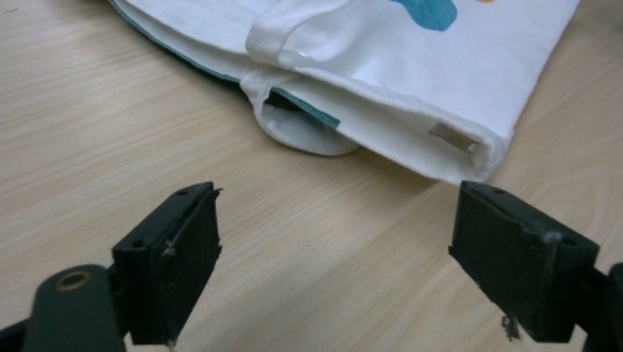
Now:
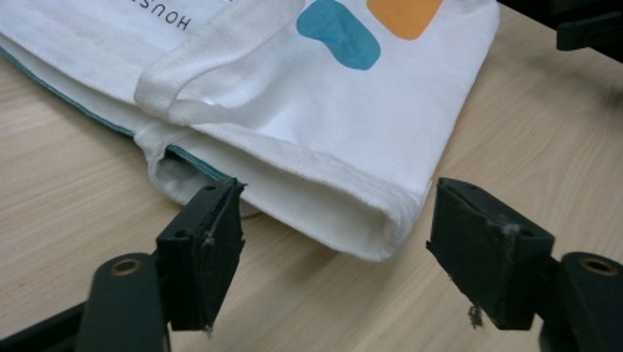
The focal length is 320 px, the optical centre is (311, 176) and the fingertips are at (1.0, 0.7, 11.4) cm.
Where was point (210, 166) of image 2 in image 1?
[310, 105]
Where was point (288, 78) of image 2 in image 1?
[371, 36]
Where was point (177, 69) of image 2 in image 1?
[284, 17]
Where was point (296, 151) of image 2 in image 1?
[387, 92]
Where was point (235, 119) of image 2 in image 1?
[327, 69]
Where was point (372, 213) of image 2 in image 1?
[459, 149]
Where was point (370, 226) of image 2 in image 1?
[458, 160]
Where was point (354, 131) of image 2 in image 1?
[434, 84]
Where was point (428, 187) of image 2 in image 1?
[511, 134]
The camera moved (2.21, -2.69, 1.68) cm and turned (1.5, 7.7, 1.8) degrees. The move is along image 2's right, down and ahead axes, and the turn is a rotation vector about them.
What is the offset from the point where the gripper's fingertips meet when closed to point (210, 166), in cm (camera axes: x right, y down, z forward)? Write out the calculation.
In image 1: (310, 105)
Lens distortion: small
Corrected for the turn = (310, 105) rotated by (-1.5, -7.7, -1.8) degrees = (265, 114)
Parallax in x = 265 - 210 = 55 px
Pixels from centre = 265 - 311 = -46 px
Depth = (focal length * move right - pixels from centre * move ahead) / parallax = (320 * 2.21 - (-46) * 1.68) / 55 = (707.2 - (-77.28)) / 55 = 784.48 / 55 = 14.3 cm
Right of the camera = (x - centre x) * depth / focal length = (210 - 311) * 14.3 / 320 = -4.5 cm
Down from the camera = (y - centre y) * depth / focal length = (166 - 176) * 14.3 / 320 = -0.4 cm
From the fingertips = (right, down, depth) - fingertips = (-4.5, -0.4, 14.3) - (1.0, 0.7, 11.4) = (-5.5, -1.1, 2.9) cm
Is that point where the fingertips would close? no
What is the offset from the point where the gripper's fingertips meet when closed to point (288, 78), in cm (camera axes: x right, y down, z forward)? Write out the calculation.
In image 1: (371, 36)
Lens distortion: small
Corrected for the turn = (371, 36) rotated by (-1.5, -7.7, -1.8) degrees = (323, 47)
Parallax in x = 323 - 288 = 35 px
Pixels from centre = 323 - 311 = 12 px
Depth = (focal length * move right - pixels from centre * move ahead) / parallax = (320 * 2.21 - 12 * 1.68) / 35 = (707.2 - 20.16) / 35 = 687.04 / 35 = 19.6 cm
Right of the camera = (x - centre x) * depth / focal length = (288 - 311) * 19.6 / 320 = -1.4 cm
Down from the camera = (y - centre y) * depth / focal length = (78 - 176) * 19.6 / 320 = -6.0 cm
From the fingertips = (right, down, depth) - fingertips = (-1.4, -6.0, 19.6) - (1.0, 0.7, 11.4) = (-2.4, -6.7, 8.2) cm
Is that point where the fingertips would close? no
